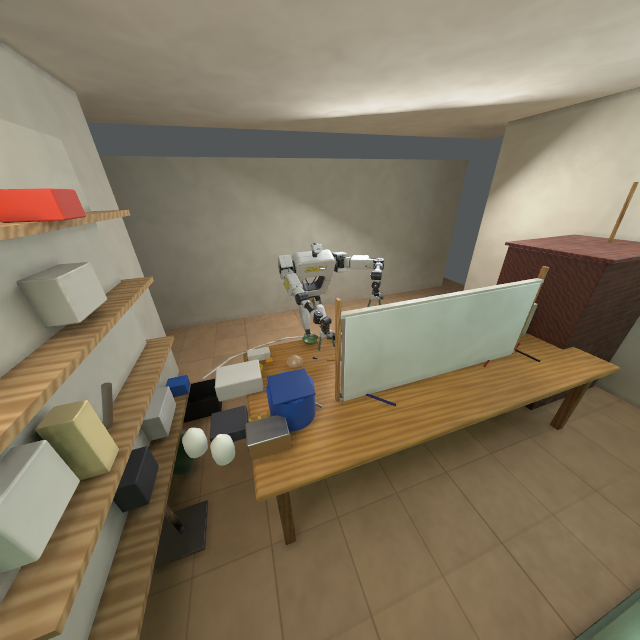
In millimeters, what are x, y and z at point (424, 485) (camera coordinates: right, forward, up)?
(773, 1796, -1224)

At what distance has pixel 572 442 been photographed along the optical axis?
2067 millimetres

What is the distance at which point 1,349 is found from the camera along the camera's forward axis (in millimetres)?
730

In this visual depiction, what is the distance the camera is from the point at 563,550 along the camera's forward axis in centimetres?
145.6

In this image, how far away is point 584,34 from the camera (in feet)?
4.310

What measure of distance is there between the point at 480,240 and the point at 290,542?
165.12 inches

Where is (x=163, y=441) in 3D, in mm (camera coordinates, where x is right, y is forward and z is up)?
(-983, 1525, -763)

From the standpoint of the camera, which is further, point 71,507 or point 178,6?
point 178,6

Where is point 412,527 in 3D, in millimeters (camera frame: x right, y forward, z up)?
(600, 1574, -1345)

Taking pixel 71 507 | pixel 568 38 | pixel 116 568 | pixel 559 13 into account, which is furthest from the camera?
pixel 568 38

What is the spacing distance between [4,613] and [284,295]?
3.983 meters

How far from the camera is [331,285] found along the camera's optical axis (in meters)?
4.622

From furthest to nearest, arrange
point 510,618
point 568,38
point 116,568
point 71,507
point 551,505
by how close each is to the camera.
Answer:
point 551,505, point 568,38, point 510,618, point 116,568, point 71,507

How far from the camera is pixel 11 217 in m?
0.734

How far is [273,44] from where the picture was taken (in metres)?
1.321

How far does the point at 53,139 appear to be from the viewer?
112.4cm

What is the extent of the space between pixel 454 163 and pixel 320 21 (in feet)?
13.871

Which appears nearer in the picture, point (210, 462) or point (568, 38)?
point (568, 38)

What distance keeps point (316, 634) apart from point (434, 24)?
120.96 inches

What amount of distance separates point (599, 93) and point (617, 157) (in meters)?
0.583

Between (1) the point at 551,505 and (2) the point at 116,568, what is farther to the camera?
(1) the point at 551,505

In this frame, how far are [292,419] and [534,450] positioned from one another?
2.108 m

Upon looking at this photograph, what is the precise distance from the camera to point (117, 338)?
135.9cm
